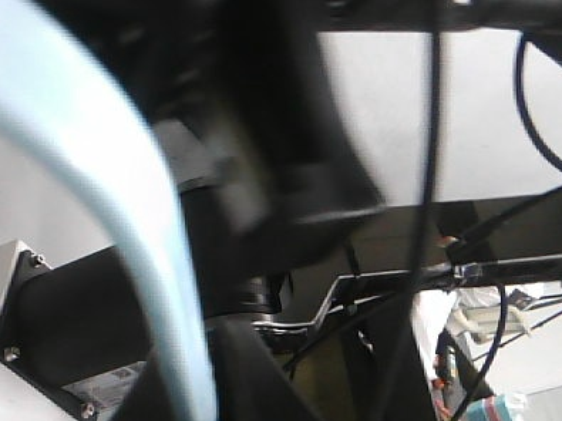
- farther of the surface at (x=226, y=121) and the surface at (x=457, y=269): The surface at (x=457, y=269)
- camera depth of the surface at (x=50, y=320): 39 cm
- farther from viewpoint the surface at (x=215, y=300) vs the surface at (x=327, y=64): The surface at (x=215, y=300)
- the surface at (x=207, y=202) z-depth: 36 cm
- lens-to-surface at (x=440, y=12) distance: 20 cm
